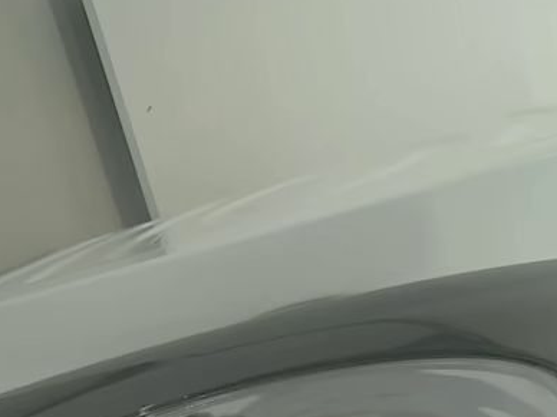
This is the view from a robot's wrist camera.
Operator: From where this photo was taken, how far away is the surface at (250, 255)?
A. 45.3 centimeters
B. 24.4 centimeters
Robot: A
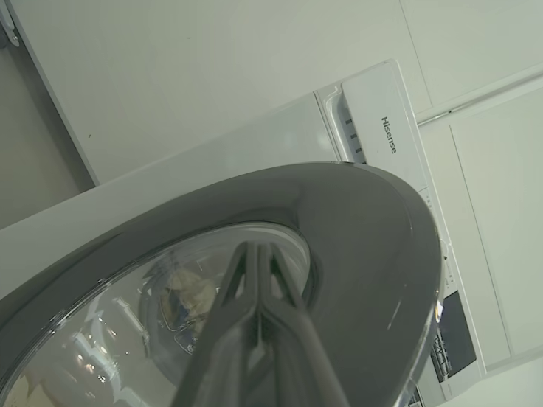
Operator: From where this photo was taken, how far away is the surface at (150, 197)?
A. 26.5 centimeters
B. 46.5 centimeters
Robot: B
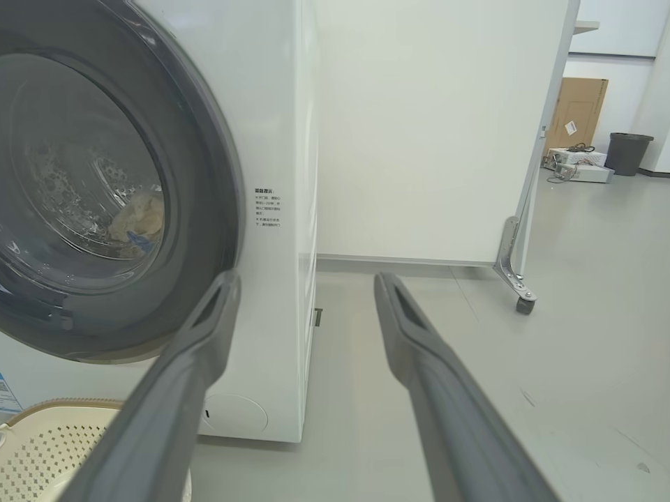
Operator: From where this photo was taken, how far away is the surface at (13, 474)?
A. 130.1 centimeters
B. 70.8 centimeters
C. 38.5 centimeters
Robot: C
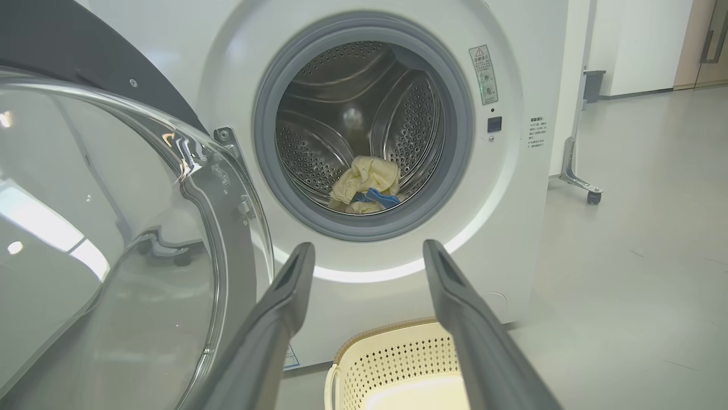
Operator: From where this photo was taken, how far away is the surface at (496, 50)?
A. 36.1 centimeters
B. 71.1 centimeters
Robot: A
